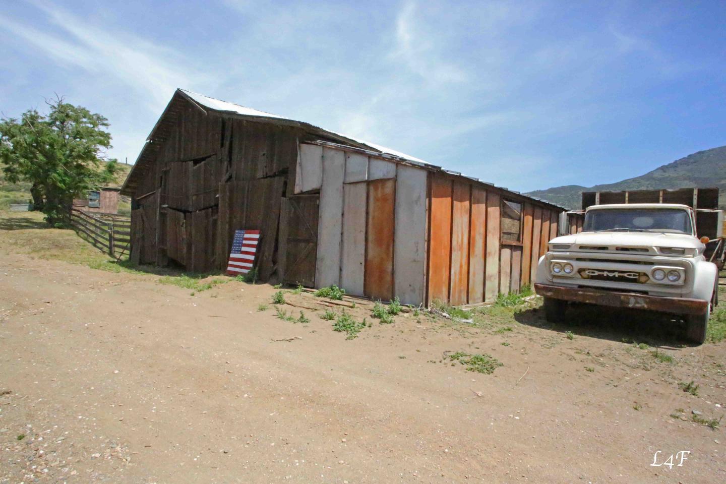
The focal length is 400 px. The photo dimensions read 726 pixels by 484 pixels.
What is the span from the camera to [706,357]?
593 cm

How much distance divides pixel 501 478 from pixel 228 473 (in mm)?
1940

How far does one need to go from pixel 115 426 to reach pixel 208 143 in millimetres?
12696

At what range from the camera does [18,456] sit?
116 inches

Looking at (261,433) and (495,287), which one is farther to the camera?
(495,287)

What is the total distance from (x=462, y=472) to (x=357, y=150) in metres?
7.69

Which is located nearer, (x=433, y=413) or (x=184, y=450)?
(x=184, y=450)

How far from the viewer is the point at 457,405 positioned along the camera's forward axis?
13.5 feet

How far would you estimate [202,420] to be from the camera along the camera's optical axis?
3.55 metres

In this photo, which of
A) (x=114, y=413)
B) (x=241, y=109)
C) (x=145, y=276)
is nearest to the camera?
(x=114, y=413)

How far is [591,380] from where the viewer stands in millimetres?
4992

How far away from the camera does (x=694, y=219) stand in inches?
315

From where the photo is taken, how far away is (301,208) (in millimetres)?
11078

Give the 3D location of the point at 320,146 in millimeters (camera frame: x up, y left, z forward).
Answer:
(2496, 1119, 10531)

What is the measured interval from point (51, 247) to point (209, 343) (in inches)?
778

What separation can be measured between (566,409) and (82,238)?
2711 centimetres

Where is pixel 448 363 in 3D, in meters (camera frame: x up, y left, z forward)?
(-1.66, -1.18, 5.50)

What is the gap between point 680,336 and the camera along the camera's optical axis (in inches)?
277

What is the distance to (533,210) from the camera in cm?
1265

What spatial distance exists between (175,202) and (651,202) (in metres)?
16.6

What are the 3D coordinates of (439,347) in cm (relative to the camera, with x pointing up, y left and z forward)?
(-163, -119, 620)

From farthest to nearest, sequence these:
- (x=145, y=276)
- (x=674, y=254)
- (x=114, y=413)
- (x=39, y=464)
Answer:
(x=145, y=276) → (x=674, y=254) → (x=114, y=413) → (x=39, y=464)

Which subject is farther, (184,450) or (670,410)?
(670,410)
